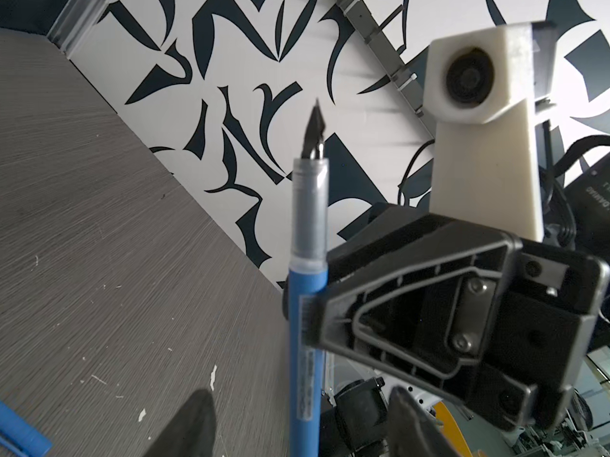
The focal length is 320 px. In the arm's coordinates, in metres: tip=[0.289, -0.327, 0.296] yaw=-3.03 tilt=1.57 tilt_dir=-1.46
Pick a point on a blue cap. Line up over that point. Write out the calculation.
Blue cap: pixel (15, 429)
Where the gripper would land: below the picture
Offset right in the picture: about -0.034 m
Offset up in the picture: about 0.098 m
Picture right, in the arm's axes = (cos(yaw), sin(yaw)) = (cos(-3.03), sin(-3.03)) = (-0.994, -0.111)
Picture up, in the arm's axes = (-sin(yaw), cos(yaw)) = (0.111, -0.994)
Move = offset right * picture right + offset up * picture up = -0.034 * (-0.994, -0.111) + 0.098 * (0.111, -0.994) = (0.045, -0.094) m
Target = tip + move = (0.289, -0.327) + (0.045, -0.094) = (0.334, -0.421) m
Distance to move = sqrt(0.045^2 + (-0.094)^2) = 0.104 m
Lined up before the move (within 0.02 m)? 0.104 >= 0.02, so no
